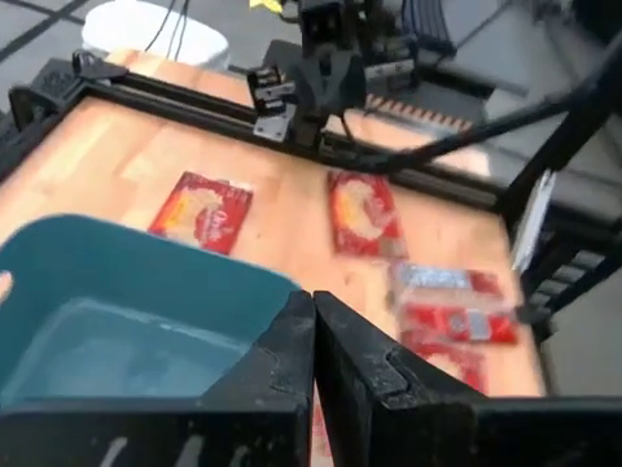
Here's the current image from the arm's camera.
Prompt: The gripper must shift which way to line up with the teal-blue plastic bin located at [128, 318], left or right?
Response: left

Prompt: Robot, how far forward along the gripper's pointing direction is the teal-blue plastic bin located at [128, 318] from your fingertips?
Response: 29.9 cm

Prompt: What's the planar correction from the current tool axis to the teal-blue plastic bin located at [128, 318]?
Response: 16.8 cm to the left; 18.1 cm down

